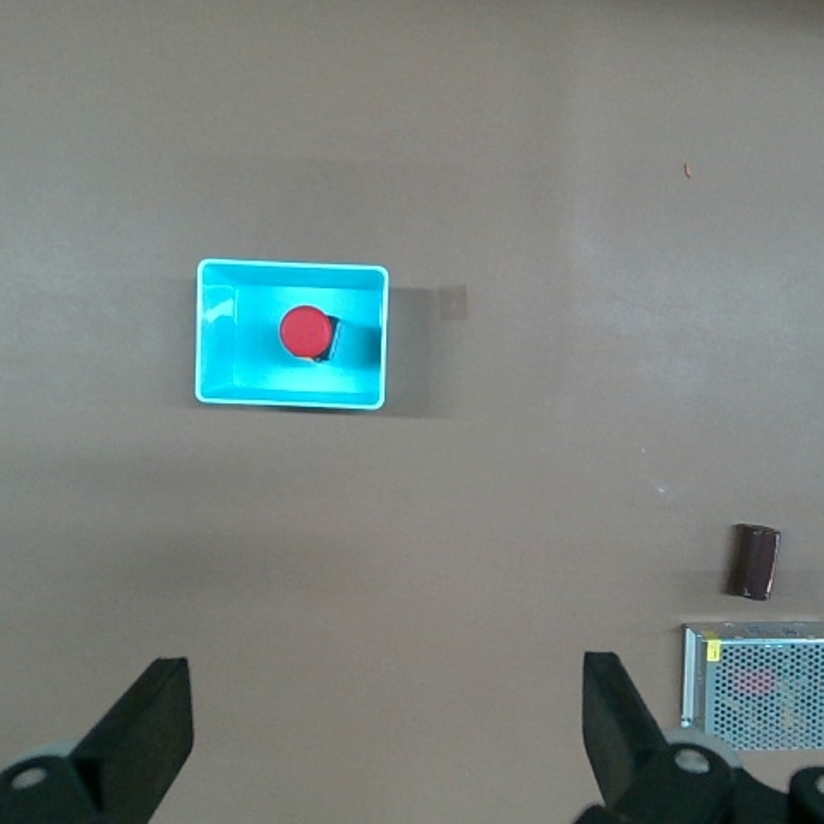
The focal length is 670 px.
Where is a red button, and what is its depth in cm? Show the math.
Position in the image: (306, 333)
Opposite edges: (281, 320), (332, 345)
Apparent size = sqrt((332 - 281)**2 + (345 - 320)**2) = 57 px
Physical size ~ 4.1 cm
Distance = focal length * physical size / apparent size = 670 * 4.1 / 57 = 48.2 cm
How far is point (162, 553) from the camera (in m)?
0.58
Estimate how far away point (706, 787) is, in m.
0.10
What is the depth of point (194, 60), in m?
0.55
